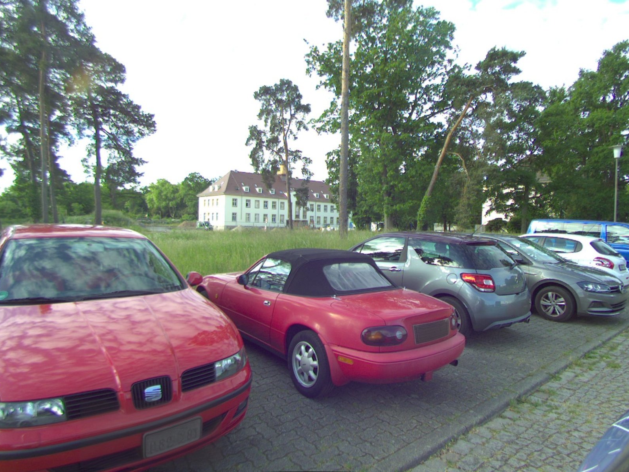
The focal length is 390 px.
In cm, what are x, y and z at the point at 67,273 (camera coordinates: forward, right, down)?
(445, -283, 41)

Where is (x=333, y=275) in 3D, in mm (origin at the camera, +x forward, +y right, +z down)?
(4086, 195, 391)

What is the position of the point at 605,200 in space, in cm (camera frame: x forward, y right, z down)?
(5123, 3805, -442)

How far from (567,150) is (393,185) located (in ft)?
68.4

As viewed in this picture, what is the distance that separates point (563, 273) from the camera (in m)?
6.84

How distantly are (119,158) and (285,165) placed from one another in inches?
829

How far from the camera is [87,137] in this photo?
37.6 metres

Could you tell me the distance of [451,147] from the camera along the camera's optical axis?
43.0m

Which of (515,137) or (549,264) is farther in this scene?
(515,137)

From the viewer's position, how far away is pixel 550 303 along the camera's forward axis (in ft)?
23.1

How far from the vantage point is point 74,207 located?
77444 millimetres

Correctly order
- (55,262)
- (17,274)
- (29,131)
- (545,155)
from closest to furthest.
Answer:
(17,274), (55,262), (29,131), (545,155)

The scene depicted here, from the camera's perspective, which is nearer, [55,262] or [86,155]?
[55,262]

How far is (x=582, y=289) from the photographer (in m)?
6.61

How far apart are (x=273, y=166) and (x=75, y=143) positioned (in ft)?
80.0

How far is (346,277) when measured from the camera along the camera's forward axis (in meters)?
4.33

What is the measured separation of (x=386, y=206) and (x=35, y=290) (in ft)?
140

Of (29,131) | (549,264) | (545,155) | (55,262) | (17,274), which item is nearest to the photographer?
(17,274)

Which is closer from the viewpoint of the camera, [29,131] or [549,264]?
[549,264]

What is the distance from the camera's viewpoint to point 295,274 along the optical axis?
12.9ft

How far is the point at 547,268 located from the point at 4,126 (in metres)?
52.1

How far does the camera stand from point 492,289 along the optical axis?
5.29 m

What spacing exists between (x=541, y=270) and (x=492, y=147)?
1531 inches
